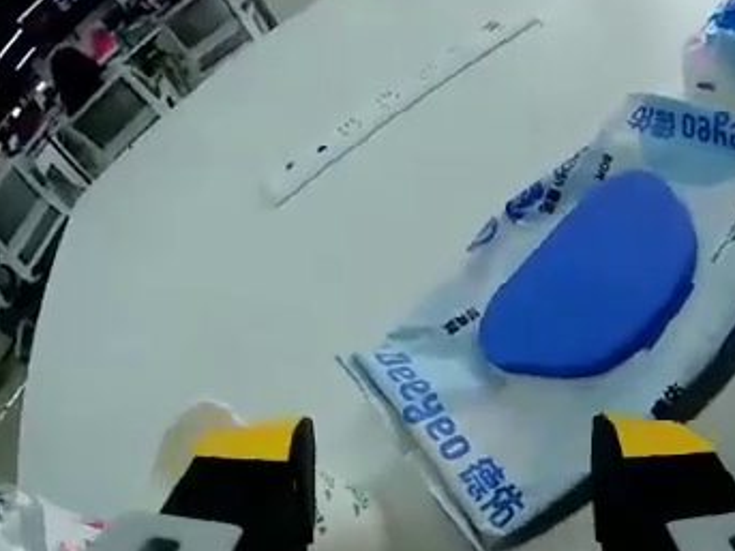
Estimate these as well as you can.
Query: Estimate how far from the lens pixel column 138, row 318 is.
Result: Roughly 0.389 m.
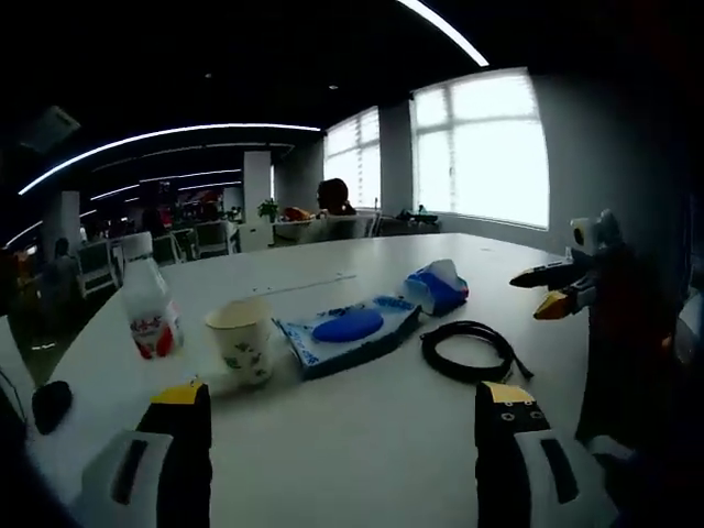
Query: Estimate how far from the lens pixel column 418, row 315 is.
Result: Roughly 0.358 m.
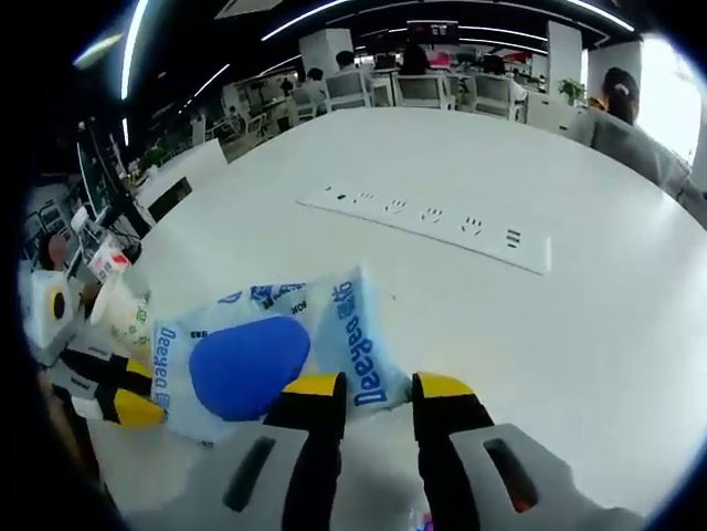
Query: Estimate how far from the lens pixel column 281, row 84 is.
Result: Roughly 3.339 m.
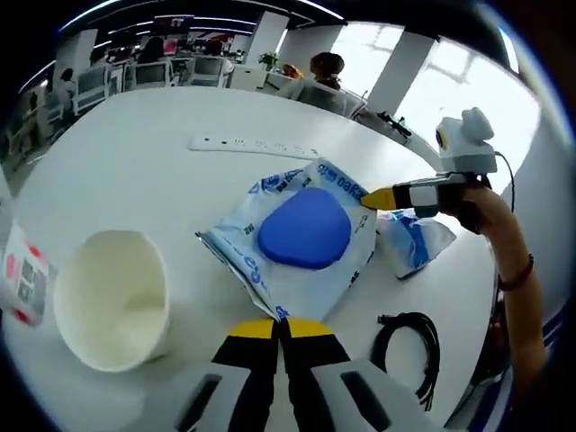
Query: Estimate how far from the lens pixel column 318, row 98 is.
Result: Roughly 0.997 m.
